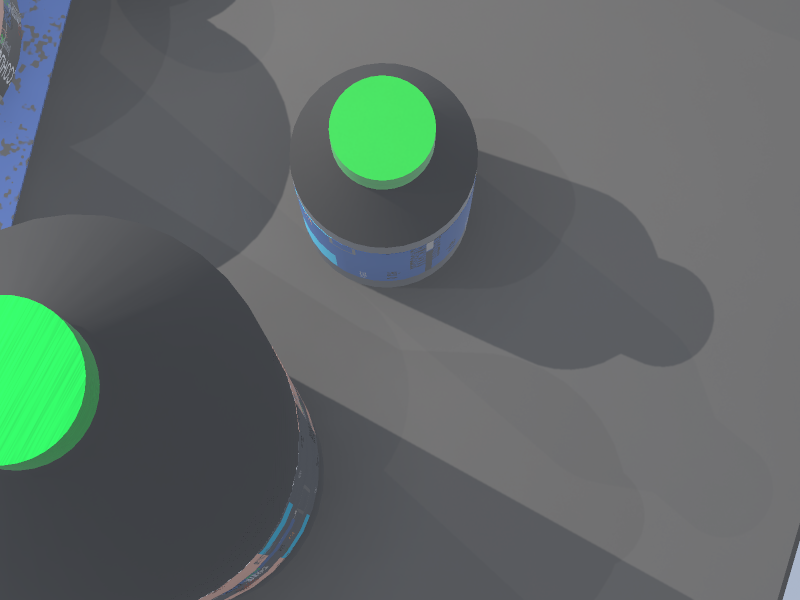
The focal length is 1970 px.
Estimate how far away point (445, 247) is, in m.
0.626
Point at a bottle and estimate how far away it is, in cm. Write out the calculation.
Pixel: (384, 173)
Edges: (291, 168), (474, 181)
Apparent size = sqrt((474 - 291)**2 + (181 - 168)**2) = 183 px
Real size ~ 5.4 cm
Depth = focal length * real size / apparent size = 1970 * 5.4 / 183 = 58.1 cm
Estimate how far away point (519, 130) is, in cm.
66.8
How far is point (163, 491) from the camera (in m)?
0.391
